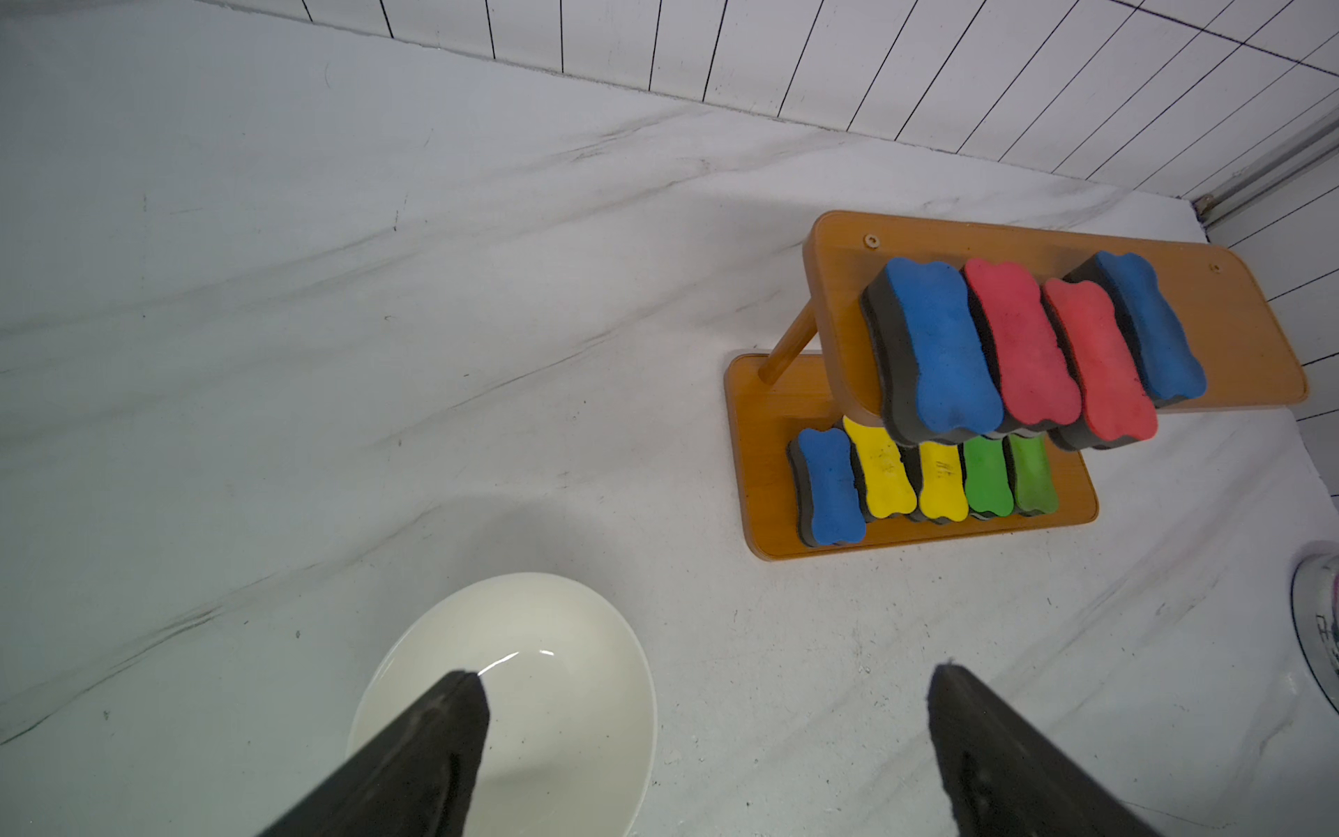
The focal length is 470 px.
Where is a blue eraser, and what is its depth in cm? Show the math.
Position in the image: (820, 451)
Endpoints: (797, 491), (855, 482)
Size in pixels = √((855 - 797)² + (491 - 482)²) = 59 px
True size ≈ 3.7 cm
Depth = focal length × true size / size in pixels = 470 × 3.7 / 59 = 29.5 cm
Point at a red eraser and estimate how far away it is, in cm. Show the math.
Position in the image: (1039, 390)
Endpoints: (995, 264), (1051, 423)
Size in pixels = √((1051 - 995)² + (423 - 264)²) = 169 px
True size ≈ 6.7 cm
Depth = focal length × true size / size in pixels = 470 × 6.7 / 169 = 18.6 cm
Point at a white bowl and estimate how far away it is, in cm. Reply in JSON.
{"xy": [527, 629], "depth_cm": 24.4}
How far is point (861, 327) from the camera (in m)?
0.198
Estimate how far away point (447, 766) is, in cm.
8.3
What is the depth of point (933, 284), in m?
0.188
